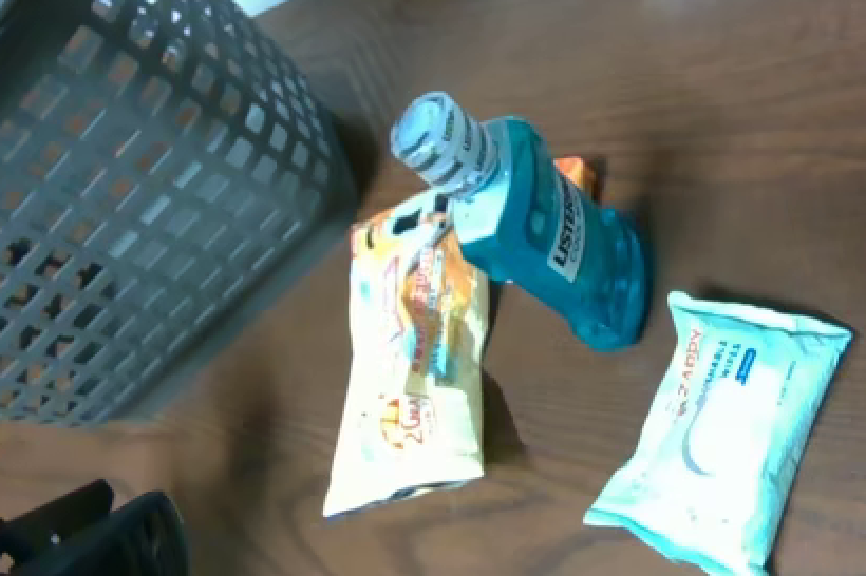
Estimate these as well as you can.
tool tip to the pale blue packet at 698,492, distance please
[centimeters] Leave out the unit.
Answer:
22.0
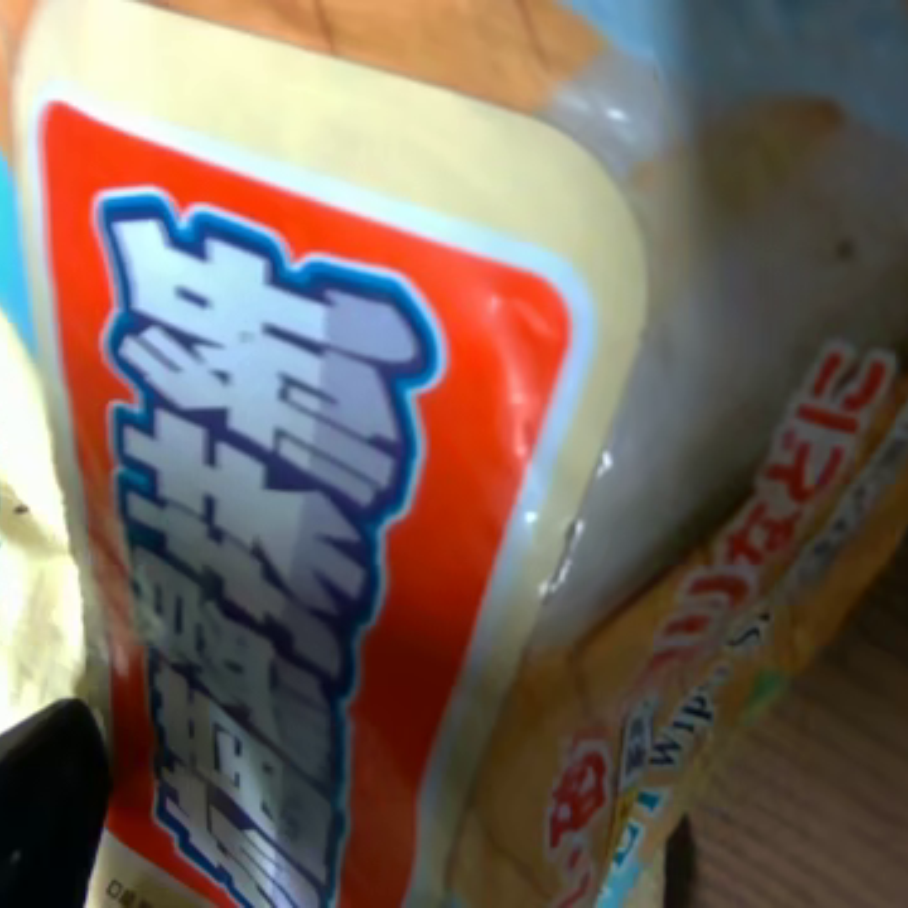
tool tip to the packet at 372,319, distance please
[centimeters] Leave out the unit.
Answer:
6.1
